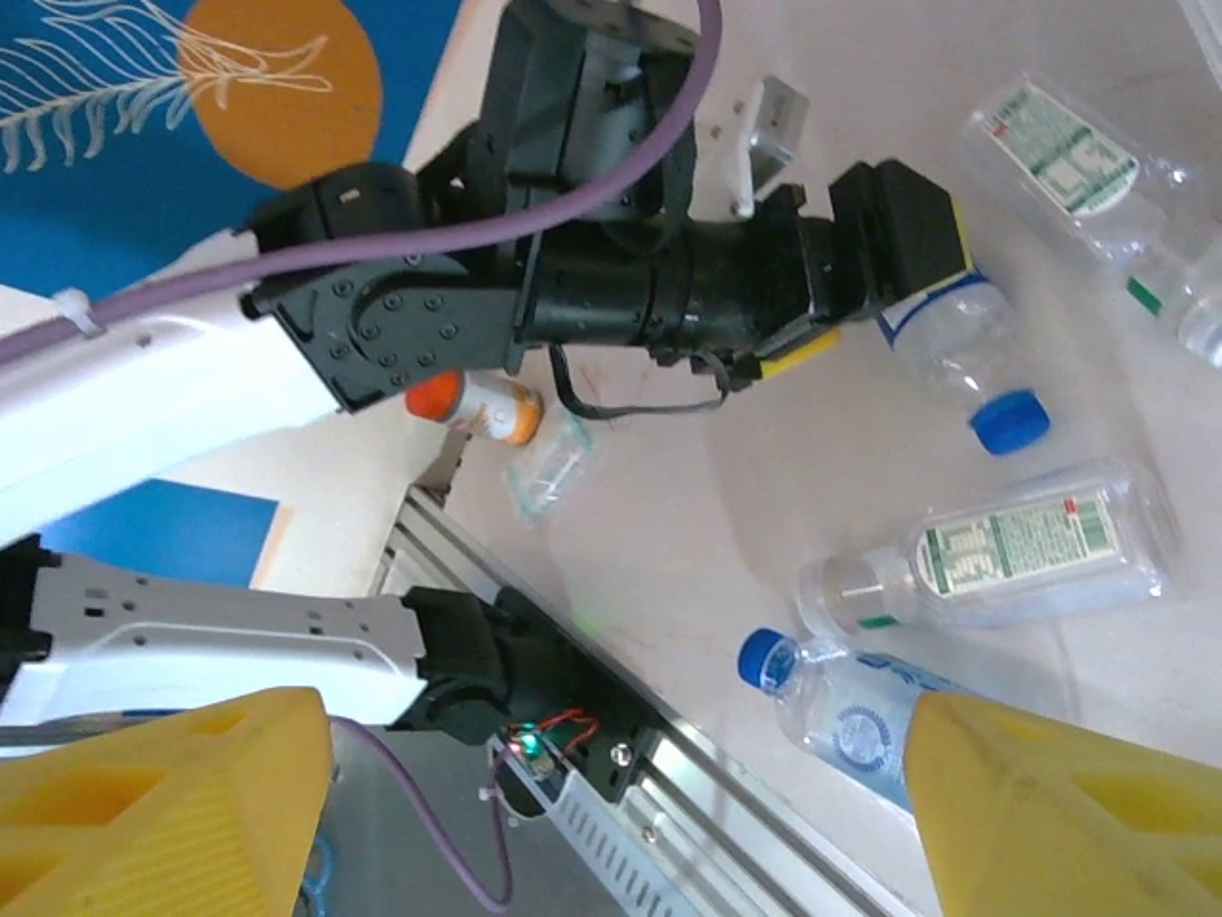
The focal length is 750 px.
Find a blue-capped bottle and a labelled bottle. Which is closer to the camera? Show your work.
Blue-capped bottle: at (846, 702), depth ≈ 34.4 cm
Labelled bottle: at (1083, 539), depth ≈ 28.8 cm
Comparison: 28.8 < 34.4
Closer to the camera: labelled bottle
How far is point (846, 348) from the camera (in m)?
0.452
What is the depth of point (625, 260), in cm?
29.3
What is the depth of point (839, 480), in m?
0.436
